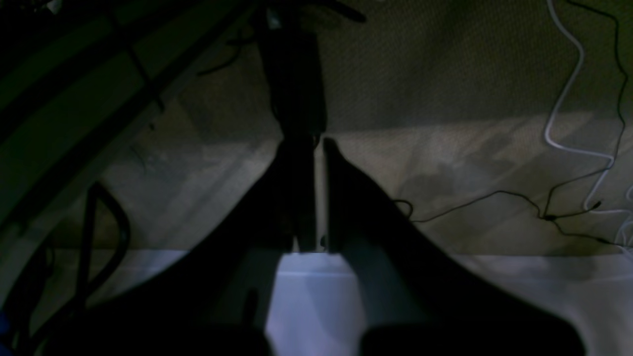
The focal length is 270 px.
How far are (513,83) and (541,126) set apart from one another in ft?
0.555

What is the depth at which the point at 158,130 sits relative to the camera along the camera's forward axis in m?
0.788

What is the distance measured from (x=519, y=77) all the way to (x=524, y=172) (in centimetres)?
33.7

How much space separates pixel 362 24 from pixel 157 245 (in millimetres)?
1320

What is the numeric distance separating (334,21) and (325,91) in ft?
0.510

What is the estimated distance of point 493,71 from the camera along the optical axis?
593 millimetres

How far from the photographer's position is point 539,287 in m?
1.092

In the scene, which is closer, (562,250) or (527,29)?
(527,29)

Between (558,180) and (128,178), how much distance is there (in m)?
1.410

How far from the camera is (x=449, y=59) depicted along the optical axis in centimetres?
58.2

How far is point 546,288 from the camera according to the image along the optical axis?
3.568 feet

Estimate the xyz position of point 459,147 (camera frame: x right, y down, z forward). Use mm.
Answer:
(394, -87, 751)

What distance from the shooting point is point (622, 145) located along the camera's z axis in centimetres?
70.8

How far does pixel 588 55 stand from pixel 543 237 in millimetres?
739

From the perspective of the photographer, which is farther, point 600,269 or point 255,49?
point 600,269

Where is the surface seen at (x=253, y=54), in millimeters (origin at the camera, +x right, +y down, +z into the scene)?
(-142, -277, 605)

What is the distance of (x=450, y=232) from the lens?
104.5 cm

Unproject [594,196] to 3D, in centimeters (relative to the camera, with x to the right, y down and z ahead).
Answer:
(88.6, 5.8, 85.2)

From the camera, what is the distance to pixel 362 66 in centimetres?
60.7

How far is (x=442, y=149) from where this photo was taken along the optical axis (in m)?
0.761

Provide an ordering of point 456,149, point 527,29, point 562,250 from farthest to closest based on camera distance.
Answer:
point 562,250 > point 456,149 > point 527,29

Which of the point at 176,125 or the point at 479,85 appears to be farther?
the point at 176,125

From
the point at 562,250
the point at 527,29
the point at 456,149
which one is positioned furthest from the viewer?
the point at 562,250
